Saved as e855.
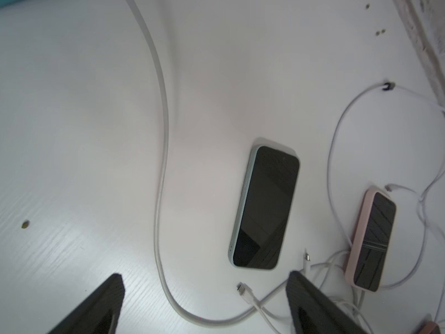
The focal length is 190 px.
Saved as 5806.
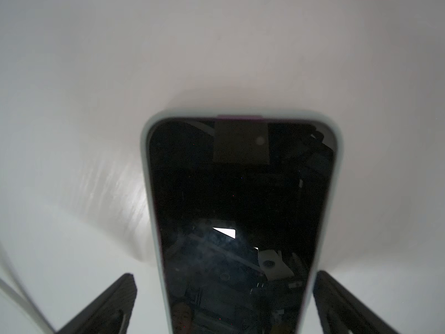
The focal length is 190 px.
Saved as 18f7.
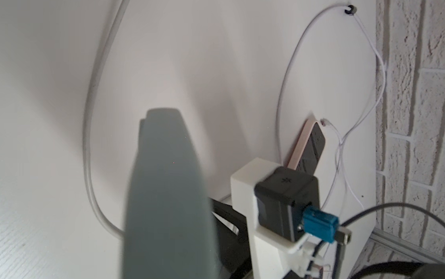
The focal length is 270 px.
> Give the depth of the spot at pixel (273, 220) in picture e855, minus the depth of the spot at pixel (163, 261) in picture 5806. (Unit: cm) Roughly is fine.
16
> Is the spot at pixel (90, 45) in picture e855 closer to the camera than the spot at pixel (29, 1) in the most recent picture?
No
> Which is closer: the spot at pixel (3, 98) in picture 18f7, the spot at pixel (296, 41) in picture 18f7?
spot at pixel (3, 98) in picture 18f7
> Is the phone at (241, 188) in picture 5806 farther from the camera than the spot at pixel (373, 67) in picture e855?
No
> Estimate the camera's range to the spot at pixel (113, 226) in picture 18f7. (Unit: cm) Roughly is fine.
23
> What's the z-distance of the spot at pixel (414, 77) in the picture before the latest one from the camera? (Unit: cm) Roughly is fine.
7
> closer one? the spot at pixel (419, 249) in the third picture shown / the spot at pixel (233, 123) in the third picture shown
spot at pixel (233, 123) in the third picture shown
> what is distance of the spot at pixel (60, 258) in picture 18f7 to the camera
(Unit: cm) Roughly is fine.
20
